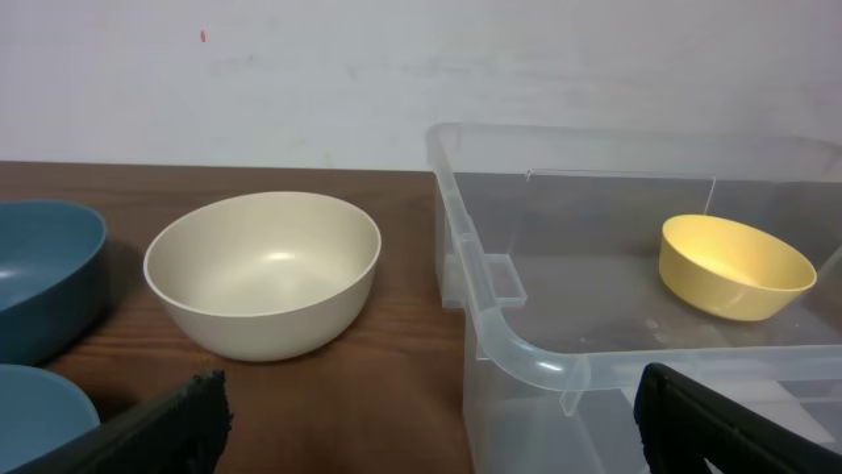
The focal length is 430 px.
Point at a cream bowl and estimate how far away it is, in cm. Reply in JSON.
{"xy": [258, 265], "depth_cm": 37.3}
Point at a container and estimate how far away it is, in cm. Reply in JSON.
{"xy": [559, 196], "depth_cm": 39.1}
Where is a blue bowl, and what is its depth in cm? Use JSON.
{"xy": [42, 294], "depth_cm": 25.3}
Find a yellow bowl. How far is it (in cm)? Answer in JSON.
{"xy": [729, 289], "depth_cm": 32.9}
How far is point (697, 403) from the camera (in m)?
0.074
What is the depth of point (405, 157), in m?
0.594
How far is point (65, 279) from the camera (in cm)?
26.4
